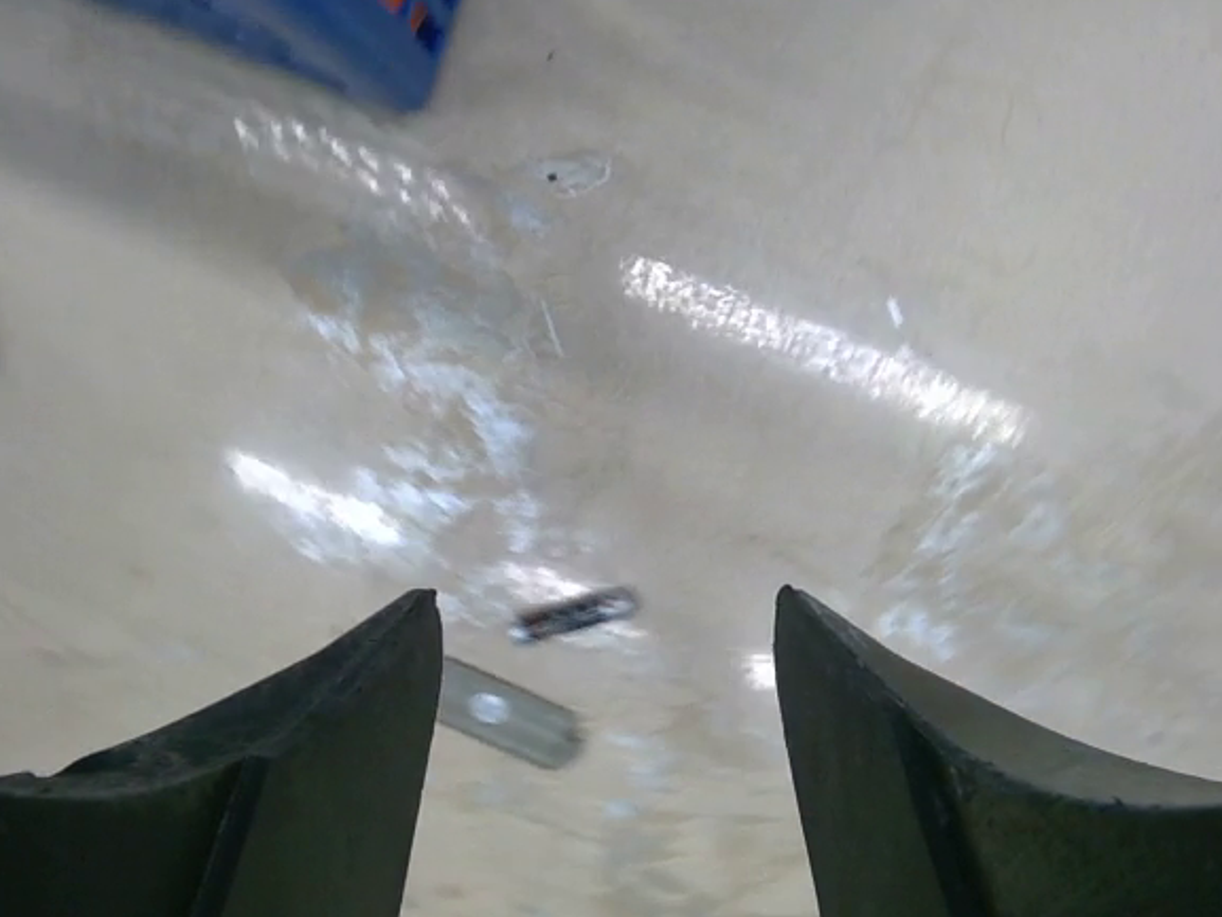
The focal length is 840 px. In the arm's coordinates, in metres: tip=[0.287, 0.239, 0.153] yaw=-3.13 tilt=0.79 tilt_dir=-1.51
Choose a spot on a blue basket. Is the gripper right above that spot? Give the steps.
Blue basket: pixel (365, 39)
Where the gripper would land: (630, 520)
Offset right in the picture ≈ -0.063 m
Offset up in the picture ≈ 0.125 m
Picture right, in the arm's axes = (cos(yaw), sin(yaw)) = (cos(-3.13), sin(-3.13)) = (-1.000, -0.012)
Picture up, in the arm's axes = (-sin(yaw), cos(yaw)) = (0.012, -1.000)
Move = offset right × picture right + offset up × picture up = -0.063 × (-1.000, -0.012) + 0.125 × (0.012, -1.000) = (0.065, -0.124) m
Target = tip + move = (0.287, 0.239) + (0.065, -0.124) = (0.352, 0.115) m
Distance to move = √(0.065² + (-0.124)²) = 0.140 m
Lined up (within 0.02 m)? 0.140 ≥ 0.02, so no
